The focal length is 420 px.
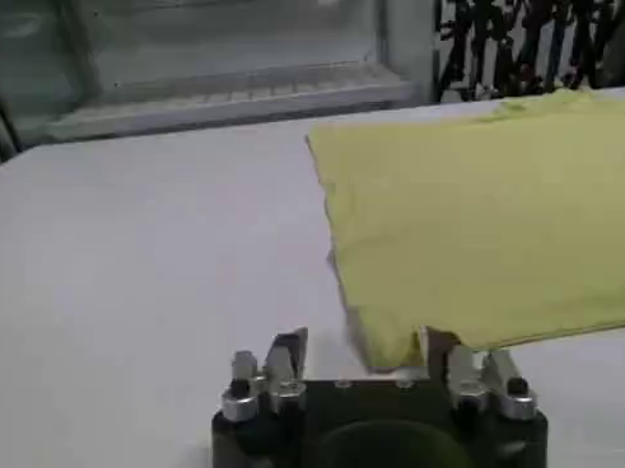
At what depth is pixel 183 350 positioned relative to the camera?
0.789ft

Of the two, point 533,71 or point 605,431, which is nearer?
point 605,431

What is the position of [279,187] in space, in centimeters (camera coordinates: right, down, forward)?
(-3.2, -4.7, 42.7)

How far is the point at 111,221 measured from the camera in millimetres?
396

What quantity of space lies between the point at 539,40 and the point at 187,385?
1.365 m

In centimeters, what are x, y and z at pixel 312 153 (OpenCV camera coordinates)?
(0.1, -9.6, 50.4)

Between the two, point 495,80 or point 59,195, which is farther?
point 495,80

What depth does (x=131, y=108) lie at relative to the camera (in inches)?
43.67

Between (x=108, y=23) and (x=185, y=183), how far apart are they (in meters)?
1.084

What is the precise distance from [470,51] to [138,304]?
120.2cm

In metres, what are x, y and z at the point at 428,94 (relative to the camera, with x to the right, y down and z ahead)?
(0.281, -0.337, 1.001)

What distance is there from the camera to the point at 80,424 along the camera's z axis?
0.675 feet

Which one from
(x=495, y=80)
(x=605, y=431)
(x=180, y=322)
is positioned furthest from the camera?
(x=495, y=80)

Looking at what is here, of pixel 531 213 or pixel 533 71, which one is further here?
pixel 533 71

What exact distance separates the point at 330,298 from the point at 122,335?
0.127 m

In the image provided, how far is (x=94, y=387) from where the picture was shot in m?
0.225

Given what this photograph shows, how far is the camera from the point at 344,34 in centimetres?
132.8

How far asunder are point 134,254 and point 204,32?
45.59 inches

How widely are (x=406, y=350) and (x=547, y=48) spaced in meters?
1.350

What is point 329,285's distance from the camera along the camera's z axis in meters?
0.278

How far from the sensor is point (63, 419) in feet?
0.686

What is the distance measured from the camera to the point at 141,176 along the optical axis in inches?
19.48

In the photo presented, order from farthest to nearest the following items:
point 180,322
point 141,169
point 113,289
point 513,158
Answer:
1. point 141,169
2. point 513,158
3. point 113,289
4. point 180,322
